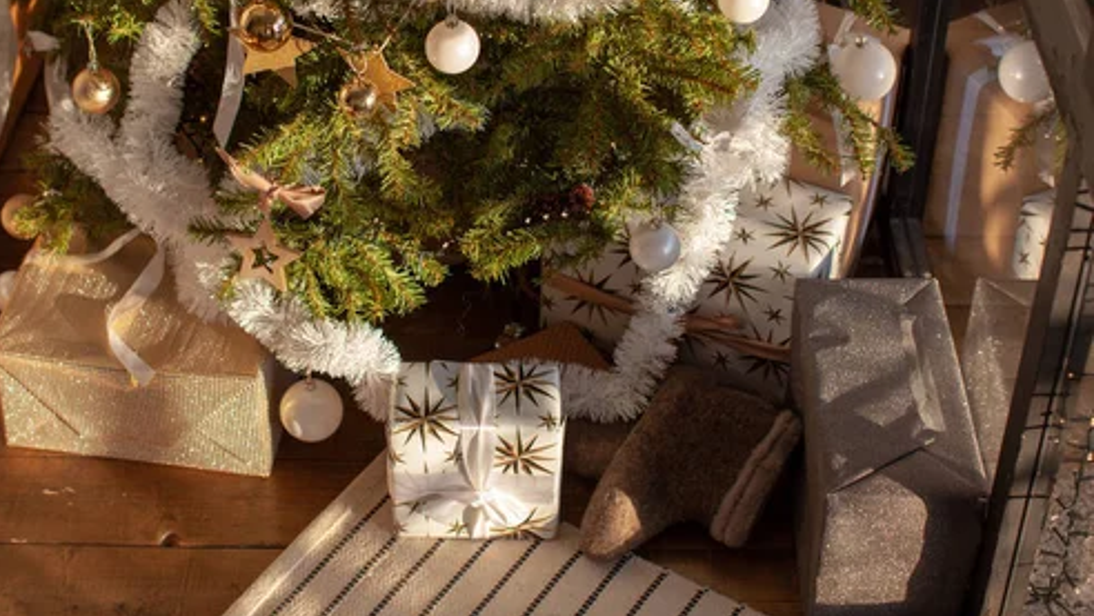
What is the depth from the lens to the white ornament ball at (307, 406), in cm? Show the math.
Edges: (310, 376), (310, 443)
Actual size across the view ≈ 7.8 cm
Size in the image = 443 − 376 = 67 px
Focal length ≈ 1610 px
Depth = focal length × actual size / size in the image = 1610 × 7.8 / 67 = 187.4 cm
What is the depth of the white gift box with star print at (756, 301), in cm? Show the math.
Edges: (814, 186), (729, 374)
Actual size across the view ≈ 23.5 cm
Size in the image = √((814 − 729)² + (374 − 186)²) = 206 px
Depth = focal length × actual size / size in the image = 1610 × 23.5 / 206 = 183.7 cm
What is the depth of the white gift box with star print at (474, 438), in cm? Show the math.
Edges: (474, 362), (474, 539)
Actual size across the view ≈ 18.9 cm
Size in the image = 539 − 362 = 177 px
Depth = focal length × actual size / size in the image = 1610 × 18.9 / 177 = 171.9 cm
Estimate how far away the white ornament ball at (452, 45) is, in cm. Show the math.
Edges: (452, 15), (452, 75)
Actual size across the view ≈ 5.5 cm
Size in the image = 75 − 15 = 60 px
Depth = focal length × actual size / size in the image = 1610 × 5.5 / 60 = 147.6 cm
